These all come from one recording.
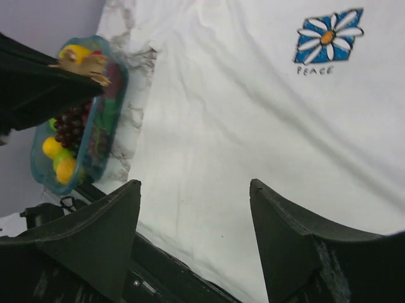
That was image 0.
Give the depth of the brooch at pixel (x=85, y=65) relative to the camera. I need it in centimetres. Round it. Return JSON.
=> {"estimate_cm": 22}
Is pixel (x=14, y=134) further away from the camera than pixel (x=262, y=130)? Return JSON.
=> {"estimate": true}
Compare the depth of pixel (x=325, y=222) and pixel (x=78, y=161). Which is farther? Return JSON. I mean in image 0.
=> {"estimate": "pixel (x=78, y=161)"}
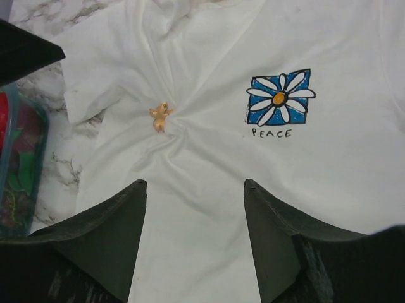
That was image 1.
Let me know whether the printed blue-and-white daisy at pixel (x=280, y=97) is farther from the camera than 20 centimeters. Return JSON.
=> {"estimate": true}
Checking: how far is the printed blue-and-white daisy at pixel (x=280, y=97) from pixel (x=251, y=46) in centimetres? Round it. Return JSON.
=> {"estimate_cm": 8}
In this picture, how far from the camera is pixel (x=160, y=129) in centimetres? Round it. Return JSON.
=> {"estimate_cm": 38}
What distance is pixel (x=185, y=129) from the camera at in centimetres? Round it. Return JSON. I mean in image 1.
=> {"estimate_cm": 36}
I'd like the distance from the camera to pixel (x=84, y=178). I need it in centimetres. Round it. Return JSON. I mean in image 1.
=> {"estimate_cm": 43}
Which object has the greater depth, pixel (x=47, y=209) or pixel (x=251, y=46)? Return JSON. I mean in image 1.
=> {"estimate": "pixel (x=47, y=209)"}
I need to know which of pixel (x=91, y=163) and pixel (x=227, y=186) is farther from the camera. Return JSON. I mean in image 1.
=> {"estimate": "pixel (x=91, y=163)"}
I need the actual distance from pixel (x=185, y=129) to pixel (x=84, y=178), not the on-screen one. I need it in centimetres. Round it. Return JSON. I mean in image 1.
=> {"estimate_cm": 21}
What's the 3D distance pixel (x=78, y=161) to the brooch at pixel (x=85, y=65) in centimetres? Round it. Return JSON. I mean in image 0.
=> {"estimate_cm": 35}
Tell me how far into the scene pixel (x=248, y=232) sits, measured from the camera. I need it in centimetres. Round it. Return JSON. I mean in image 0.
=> {"estimate_cm": 36}
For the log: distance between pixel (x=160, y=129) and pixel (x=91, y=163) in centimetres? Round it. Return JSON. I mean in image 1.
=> {"estimate_cm": 15}
